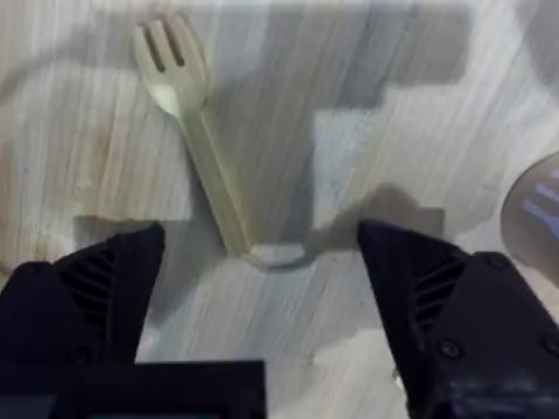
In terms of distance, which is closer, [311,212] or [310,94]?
[310,94]

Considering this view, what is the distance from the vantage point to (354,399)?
251 millimetres

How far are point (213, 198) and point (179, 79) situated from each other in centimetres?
5.5

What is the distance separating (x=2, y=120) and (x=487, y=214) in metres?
0.23

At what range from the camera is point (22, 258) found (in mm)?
207

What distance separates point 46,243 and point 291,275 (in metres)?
0.12

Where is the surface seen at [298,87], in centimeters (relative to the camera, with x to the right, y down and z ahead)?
(0.8, -5.2, 18.2)

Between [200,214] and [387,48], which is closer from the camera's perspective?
[387,48]

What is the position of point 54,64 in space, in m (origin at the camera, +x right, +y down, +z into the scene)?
(-0.094, -0.061, 0.173)

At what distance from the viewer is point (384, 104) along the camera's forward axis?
18.6cm

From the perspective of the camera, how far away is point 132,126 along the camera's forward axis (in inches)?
7.26

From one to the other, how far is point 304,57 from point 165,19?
0.192ft

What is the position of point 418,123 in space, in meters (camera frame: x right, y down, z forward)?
(0.061, -0.038, 0.190)

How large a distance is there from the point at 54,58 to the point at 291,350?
18.4 cm

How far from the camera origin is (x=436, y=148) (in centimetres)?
19.5

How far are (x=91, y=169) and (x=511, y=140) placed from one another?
0.19 metres

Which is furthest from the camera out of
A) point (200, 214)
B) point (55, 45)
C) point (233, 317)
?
point (233, 317)

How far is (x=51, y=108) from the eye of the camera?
0.18 metres

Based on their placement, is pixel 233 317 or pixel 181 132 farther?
pixel 233 317

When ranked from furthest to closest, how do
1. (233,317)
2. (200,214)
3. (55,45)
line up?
(233,317) → (200,214) → (55,45)

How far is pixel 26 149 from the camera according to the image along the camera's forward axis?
0.19 meters

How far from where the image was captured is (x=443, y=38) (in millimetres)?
177

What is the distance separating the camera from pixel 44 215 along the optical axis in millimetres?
199
